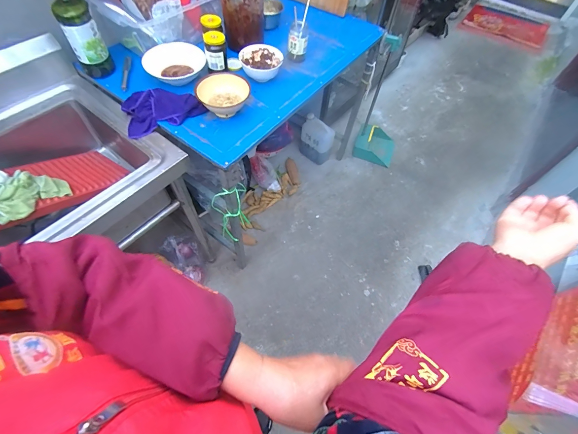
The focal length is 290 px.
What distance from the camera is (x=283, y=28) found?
1.129 meters

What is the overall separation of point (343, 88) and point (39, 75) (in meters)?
1.561

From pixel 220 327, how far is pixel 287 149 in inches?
62.77

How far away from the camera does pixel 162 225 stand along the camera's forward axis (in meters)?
1.308

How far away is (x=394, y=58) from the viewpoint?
2.287 m

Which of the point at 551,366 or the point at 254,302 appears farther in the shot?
the point at 254,302

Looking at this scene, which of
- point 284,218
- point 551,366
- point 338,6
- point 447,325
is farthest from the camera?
point 284,218

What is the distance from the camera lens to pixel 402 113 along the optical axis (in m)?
2.112

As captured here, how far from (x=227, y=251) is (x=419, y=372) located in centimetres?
128.2

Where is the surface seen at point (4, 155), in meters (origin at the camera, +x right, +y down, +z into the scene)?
(-0.875, -0.189, 0.888)

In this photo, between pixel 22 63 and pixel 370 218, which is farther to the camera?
pixel 370 218

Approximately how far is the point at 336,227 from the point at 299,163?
1.514ft

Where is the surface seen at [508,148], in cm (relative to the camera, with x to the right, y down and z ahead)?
(146.2, -45.8, 192.0)

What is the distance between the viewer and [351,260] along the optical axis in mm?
1474

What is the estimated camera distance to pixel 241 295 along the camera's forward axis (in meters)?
1.344

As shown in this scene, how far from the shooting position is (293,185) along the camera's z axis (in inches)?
66.16

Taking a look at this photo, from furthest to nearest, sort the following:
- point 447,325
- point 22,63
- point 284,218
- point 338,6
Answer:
point 284,218, point 338,6, point 22,63, point 447,325

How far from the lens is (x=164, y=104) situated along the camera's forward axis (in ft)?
2.792

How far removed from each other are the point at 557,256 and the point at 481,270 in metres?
0.109

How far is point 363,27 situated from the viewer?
1.190 m

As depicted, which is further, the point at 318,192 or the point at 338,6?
the point at 318,192

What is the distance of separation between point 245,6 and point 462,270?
40.15 inches

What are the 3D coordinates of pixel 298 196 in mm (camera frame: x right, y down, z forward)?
(53, -118, 1662)
